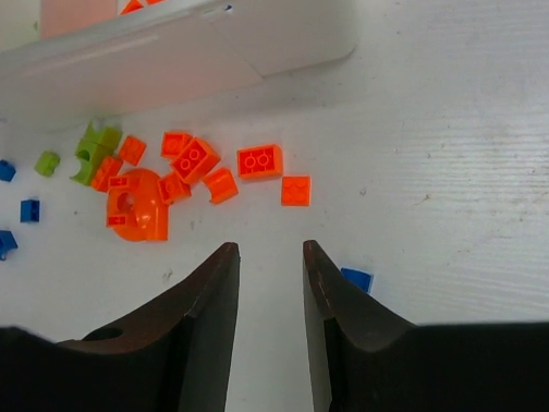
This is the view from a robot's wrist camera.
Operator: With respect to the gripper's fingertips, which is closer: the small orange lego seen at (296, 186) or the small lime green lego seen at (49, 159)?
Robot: small orange lego
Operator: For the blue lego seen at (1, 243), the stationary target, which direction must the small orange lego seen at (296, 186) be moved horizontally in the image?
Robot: left
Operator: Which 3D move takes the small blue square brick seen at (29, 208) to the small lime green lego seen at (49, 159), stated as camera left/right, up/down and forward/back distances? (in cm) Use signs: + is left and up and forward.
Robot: [-1.3, 3.4, 0.1]
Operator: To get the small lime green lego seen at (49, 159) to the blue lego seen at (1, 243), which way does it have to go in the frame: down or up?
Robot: down
